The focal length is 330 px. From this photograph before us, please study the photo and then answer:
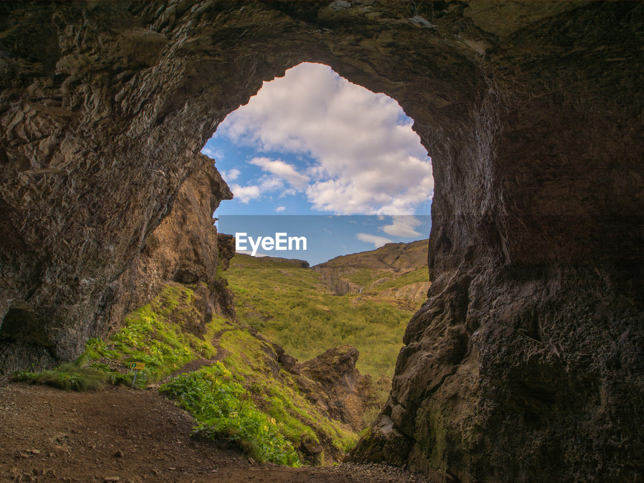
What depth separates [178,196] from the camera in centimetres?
1869

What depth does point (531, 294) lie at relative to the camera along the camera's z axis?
546cm

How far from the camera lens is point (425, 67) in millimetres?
6268

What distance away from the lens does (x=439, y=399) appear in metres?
5.99

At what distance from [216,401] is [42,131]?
742 centimetres

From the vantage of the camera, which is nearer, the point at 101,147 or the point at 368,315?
the point at 101,147

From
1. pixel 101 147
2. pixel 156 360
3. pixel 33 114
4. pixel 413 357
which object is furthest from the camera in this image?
pixel 156 360

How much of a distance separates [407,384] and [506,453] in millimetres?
2383

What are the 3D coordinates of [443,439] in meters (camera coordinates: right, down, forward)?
(2.03, 3.31, 5.50)

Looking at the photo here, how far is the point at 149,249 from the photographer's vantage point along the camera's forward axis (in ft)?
52.6

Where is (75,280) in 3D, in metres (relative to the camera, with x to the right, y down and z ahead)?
(-5.75, 0.91, 7.82)

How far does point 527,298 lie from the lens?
216 inches

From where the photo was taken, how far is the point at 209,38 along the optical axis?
6.08 m

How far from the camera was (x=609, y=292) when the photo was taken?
466 cm

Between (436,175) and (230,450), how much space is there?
8367 millimetres

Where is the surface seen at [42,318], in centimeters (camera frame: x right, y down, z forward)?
(-633, 175, 763)

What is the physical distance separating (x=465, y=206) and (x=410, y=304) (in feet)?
119

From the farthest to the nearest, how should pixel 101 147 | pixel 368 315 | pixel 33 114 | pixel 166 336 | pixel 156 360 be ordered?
pixel 368 315 → pixel 166 336 → pixel 156 360 → pixel 101 147 → pixel 33 114

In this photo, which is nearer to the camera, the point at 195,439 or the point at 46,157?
the point at 46,157

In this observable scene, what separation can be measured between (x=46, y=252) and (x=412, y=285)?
1715 inches

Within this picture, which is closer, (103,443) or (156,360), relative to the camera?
(103,443)

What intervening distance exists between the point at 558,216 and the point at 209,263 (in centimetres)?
1965

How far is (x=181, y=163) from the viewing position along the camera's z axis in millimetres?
9256
